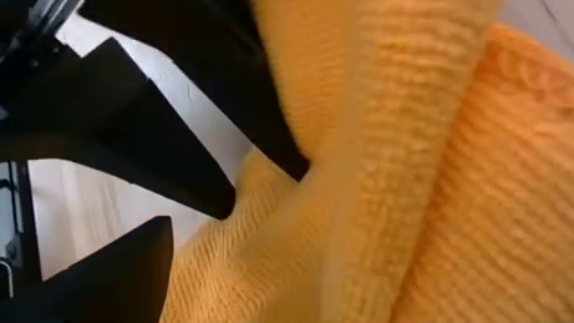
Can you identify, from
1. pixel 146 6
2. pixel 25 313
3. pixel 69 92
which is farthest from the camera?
pixel 69 92

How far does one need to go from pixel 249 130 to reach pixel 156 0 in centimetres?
4.1

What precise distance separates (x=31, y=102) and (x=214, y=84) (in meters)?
0.05

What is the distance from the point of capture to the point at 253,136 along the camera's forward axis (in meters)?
0.12

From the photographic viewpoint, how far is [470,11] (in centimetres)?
6.5

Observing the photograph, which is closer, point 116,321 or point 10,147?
point 116,321

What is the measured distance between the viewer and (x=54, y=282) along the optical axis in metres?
0.06

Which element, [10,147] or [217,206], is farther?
[217,206]

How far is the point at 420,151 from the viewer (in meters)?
0.07

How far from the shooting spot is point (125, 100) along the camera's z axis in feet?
0.41

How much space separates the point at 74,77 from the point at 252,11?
0.06m

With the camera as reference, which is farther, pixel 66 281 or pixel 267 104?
pixel 267 104

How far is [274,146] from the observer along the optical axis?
11.7 centimetres

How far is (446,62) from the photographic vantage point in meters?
0.07

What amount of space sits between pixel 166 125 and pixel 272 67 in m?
0.04

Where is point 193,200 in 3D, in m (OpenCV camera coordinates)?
(-0.030, 0.012, 0.128)

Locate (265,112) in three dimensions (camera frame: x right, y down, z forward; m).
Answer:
(-0.006, -0.014, 0.115)

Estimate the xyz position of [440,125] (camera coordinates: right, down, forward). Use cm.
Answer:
(2.5, -0.6, 7.0)

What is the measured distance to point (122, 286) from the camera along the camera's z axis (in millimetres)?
71

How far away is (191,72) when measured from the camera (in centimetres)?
10.1

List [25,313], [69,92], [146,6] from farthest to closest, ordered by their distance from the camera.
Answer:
[69,92]
[146,6]
[25,313]

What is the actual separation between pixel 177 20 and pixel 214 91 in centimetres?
2.0
